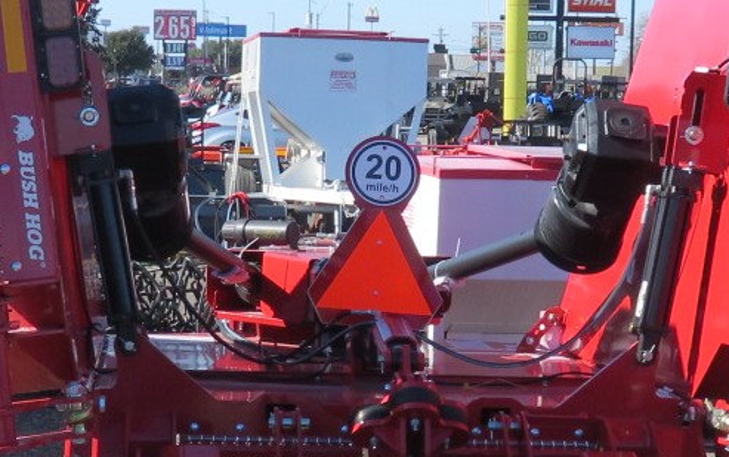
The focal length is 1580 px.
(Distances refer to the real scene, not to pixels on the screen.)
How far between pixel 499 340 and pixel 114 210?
2856 mm

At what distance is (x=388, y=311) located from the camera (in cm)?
530

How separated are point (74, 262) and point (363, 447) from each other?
1.07m

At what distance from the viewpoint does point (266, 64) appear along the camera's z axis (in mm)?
12075

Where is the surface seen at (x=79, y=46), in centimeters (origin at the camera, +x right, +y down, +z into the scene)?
(-85, -54, 483)

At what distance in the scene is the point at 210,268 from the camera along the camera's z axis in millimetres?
6827

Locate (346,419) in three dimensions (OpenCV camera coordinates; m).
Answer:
(-0.06, 0.63, 5.23)

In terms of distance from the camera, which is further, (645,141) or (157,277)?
(157,277)

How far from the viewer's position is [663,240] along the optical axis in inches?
200

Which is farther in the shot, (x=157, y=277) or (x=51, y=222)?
(x=157, y=277)

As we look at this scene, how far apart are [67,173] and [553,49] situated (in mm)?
36096

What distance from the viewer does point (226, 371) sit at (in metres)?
5.62

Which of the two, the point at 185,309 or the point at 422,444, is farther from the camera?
the point at 185,309

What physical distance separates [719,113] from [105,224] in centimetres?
196

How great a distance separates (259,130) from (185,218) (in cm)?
683

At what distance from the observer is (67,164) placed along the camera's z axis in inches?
193

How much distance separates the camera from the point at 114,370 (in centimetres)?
499

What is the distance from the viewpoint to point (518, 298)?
7.87m

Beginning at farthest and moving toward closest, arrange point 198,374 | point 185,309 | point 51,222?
1. point 185,309
2. point 198,374
3. point 51,222

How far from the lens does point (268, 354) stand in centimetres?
597

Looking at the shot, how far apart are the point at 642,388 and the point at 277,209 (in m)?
3.66

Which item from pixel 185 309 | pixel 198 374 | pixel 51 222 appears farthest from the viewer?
pixel 185 309

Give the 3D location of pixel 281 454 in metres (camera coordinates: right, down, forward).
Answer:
(-0.26, 0.72, 5.01)
